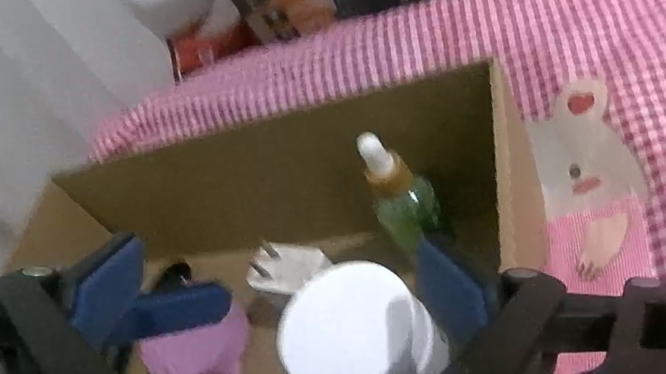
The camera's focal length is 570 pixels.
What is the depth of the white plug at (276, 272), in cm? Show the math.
True size ≈ 3.7 cm
Edges: (255, 291), (307, 246)
Size in pixels = √((307 − 255)² + (291 − 246)²) = 69 px
Depth = focal length × true size / size in pixels = 570 × 3.7 / 69 = 30.6 cm
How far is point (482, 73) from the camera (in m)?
0.231
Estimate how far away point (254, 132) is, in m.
0.290
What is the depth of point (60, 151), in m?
1.448
